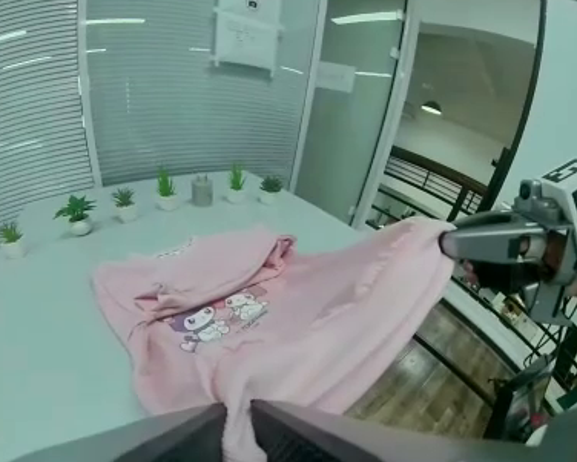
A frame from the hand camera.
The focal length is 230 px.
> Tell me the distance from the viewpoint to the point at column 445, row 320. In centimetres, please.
167.3
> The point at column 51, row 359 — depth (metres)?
0.177
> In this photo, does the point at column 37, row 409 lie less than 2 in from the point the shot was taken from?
no
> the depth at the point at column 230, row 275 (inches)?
15.0
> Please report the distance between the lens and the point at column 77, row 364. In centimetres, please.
18.8
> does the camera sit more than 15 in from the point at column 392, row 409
yes
